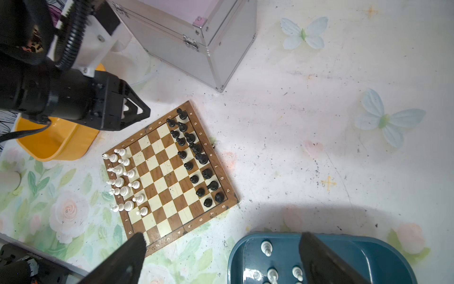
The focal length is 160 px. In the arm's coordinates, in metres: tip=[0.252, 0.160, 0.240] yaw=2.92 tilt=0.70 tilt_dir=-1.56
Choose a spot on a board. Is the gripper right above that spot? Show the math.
Board: at (178, 212)
Going straight down, the gripper lands at: (242, 202)
Offset right in the image ≈ -0.127 m
Offset up in the image ≈ -0.018 m
Image right, in the arm's axes = (cos(yaw), sin(yaw)) = (cos(2.92), sin(2.92)) = (-0.976, 0.220)
Image up, in the arm's axes = (-sin(yaw), cos(yaw)) = (-0.220, -0.976)
Move = offset right · image right + offset up · image up = -0.127 · (-0.976, 0.220) + (-0.018) · (-0.220, -0.976) = (0.128, -0.010) m
Target = tip + move = (0.252, 0.160) + (0.128, -0.010) = (0.380, 0.150) m
Length of the move = √(0.128² + (-0.010)²) = 0.128 m
Lined up (within 0.02 m)? 0.128 ≥ 0.02, so no
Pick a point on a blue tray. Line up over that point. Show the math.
Blue tray: at (379, 262)
Going straight down, the gripper lands at: (242, 202)
Offset right in the image ≈ 0.212 m
Offset up in the image ≈ -0.080 m
Image right, in the arm's axes = (cos(yaw), sin(yaw)) = (cos(2.92), sin(2.92)) = (-0.976, 0.220)
Image up, in the arm's axes = (-sin(yaw), cos(yaw)) = (-0.220, -0.976)
Move = offset right · image right + offset up · image up = 0.212 · (-0.976, 0.220) + (-0.080) · (-0.220, -0.976) = (-0.189, 0.125) m
Target = tip + move = (0.252, 0.160) + (-0.189, 0.125) = (0.063, 0.285) m
Length of the move = √((-0.189)² + 0.125²) = 0.227 m
Lined up before moving (within 0.02 m)? 0.227 ≥ 0.02, so no
